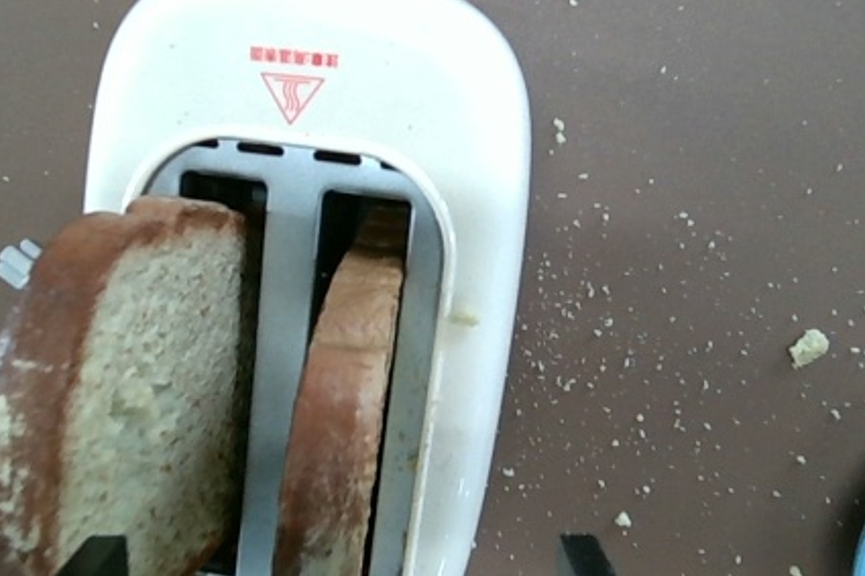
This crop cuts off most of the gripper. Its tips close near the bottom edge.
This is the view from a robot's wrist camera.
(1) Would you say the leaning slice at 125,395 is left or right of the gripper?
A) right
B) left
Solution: B
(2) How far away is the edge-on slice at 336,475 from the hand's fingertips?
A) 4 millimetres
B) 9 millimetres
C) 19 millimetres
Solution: C
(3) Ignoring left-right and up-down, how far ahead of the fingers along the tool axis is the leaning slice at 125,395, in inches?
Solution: 0.6 inches.
